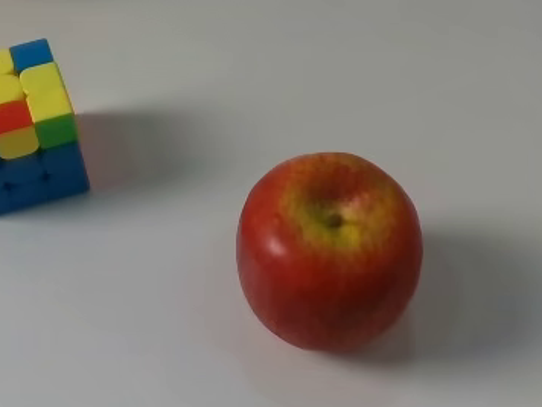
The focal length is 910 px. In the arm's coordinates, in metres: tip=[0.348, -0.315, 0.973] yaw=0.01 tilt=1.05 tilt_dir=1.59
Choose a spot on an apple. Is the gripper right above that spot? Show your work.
Apple: pixel (328, 250)
Spot straight below the gripper: below the picture
Error right in the picture ~ 0.003 m
Error up in the picture ~ 0.129 m
Picture right, in the arm's axes = (cos(yaw), sin(yaw)) = (cos(0.01), sin(0.01)) = (1.000, 0.010)
Picture up, in the arm's axes = (-sin(yaw), cos(yaw)) = (-0.010, 1.000)
Move = error right * picture right + error up * picture up = 0.003 * (1.000, 0.010) + 0.129 * (-0.010, 1.000) = (0.002, 0.129) m
New position = tip + move = (0.348, -0.315) + (0.002, 0.129) = (0.350, -0.186) m
Distance to move = sqrt(0.002**2 + 0.129**2) = 0.129 m
Lined up (within 0.02 m)? 0.129 >= 0.02, so no
